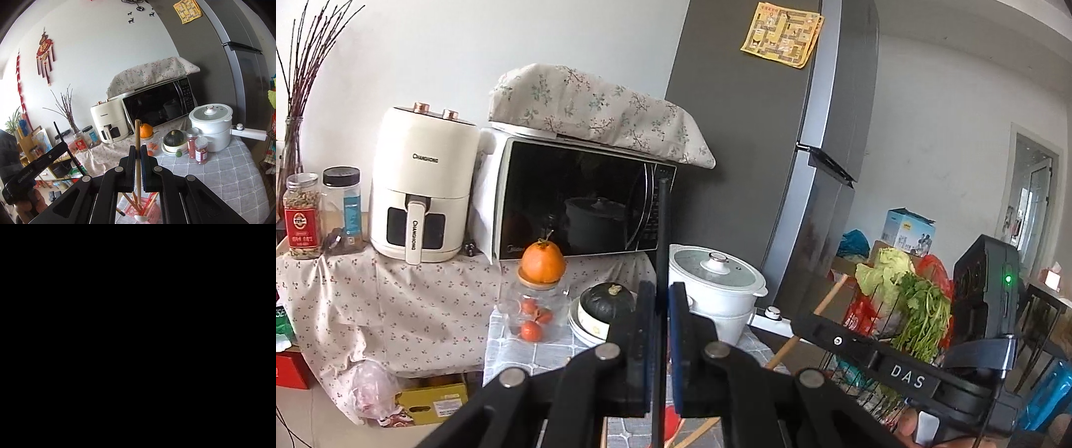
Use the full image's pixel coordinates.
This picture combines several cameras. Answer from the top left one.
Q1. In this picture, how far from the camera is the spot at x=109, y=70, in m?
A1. 0.855 m or so.

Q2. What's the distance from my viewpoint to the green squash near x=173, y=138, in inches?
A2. 20.4 in.

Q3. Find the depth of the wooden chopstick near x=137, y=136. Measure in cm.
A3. The camera is 12.0 cm from the wooden chopstick near x=137, y=136.

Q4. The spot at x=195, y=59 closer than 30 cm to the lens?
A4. No

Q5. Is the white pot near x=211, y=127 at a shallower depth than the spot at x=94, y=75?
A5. Yes

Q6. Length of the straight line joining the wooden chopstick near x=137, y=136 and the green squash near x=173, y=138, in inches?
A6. My estimate is 17.4 in.

